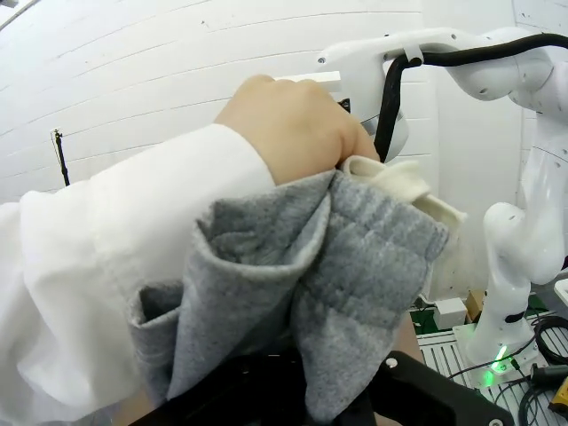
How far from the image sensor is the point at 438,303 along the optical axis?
1561 millimetres

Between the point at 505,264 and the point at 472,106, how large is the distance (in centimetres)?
123.0

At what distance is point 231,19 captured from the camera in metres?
1.532

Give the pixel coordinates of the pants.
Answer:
[364,266]

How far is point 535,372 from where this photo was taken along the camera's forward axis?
0.515 metres

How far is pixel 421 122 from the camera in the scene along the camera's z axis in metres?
1.561

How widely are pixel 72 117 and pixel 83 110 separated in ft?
0.384

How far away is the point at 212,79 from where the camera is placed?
1647 millimetres

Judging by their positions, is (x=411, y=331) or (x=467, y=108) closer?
(x=411, y=331)

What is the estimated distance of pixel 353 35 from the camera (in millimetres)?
1510

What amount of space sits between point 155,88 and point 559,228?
1932mm

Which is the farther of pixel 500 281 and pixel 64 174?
pixel 64 174

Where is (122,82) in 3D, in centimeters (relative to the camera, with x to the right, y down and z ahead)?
(-98.1, -82.4, 167.1)

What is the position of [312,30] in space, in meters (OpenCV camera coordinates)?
(0.162, -1.004, 1.525)

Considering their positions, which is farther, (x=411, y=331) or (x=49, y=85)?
(x=49, y=85)

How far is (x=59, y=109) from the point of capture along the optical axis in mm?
1743

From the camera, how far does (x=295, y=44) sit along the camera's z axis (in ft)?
5.115

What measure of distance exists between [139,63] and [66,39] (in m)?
0.663
